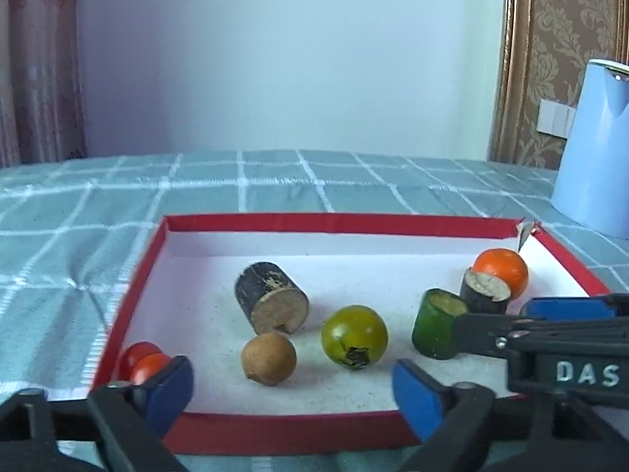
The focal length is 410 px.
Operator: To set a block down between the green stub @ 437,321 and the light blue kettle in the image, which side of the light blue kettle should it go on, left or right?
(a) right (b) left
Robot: b
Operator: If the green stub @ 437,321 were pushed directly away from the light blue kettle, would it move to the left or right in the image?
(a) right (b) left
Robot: b
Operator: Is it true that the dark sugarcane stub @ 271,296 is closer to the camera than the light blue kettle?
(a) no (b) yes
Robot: b
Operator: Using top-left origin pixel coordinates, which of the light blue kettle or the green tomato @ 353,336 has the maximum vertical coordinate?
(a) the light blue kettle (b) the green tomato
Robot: b
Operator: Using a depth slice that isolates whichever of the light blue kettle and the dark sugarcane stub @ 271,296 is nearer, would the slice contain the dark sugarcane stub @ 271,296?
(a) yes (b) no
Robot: a
